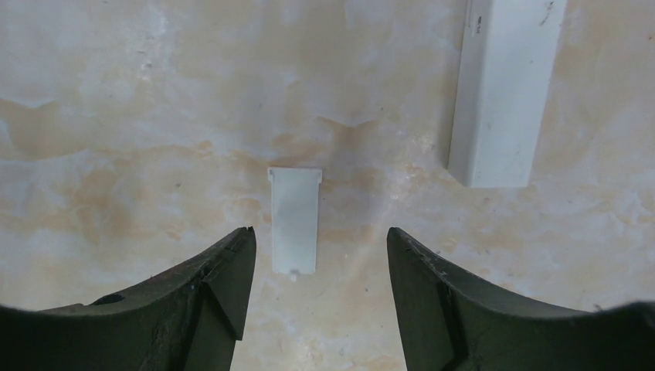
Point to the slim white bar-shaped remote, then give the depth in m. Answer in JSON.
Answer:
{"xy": [506, 85], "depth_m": 0.130}

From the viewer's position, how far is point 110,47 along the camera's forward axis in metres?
0.14

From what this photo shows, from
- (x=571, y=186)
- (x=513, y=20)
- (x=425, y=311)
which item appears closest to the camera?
(x=425, y=311)

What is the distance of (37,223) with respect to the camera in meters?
0.17

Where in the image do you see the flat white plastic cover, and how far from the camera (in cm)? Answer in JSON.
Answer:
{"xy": [294, 220], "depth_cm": 17.7}

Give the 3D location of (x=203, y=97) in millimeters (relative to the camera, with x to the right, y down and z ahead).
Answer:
(-57, -42, 154)

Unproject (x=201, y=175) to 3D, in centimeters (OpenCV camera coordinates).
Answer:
(-6.3, -0.6, 16.7)

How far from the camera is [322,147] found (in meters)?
0.16

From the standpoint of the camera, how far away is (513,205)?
0.578 feet

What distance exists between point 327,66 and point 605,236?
0.584 ft

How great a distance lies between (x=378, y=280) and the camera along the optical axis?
191mm

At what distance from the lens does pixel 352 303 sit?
0.20 m

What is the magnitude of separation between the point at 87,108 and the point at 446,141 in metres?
0.17

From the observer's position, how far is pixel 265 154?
0.16 m

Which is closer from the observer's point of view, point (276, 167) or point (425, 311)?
point (425, 311)

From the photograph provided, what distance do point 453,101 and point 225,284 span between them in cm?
12.7

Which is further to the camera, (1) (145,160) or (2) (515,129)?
(1) (145,160)

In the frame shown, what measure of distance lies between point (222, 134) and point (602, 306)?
0.24m

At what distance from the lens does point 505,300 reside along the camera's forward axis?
73mm
